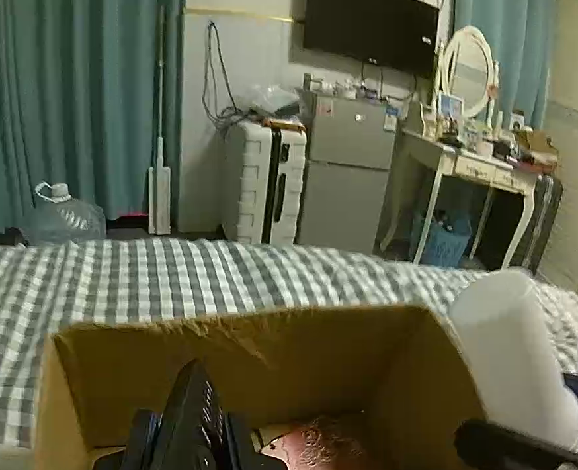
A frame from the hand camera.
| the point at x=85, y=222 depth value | 1.35 meters |
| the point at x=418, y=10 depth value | 1.87 meters |
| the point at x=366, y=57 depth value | 1.93 meters |
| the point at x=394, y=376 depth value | 0.26 meters |
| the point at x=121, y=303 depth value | 0.32 meters |
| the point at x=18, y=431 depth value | 0.19 meters |
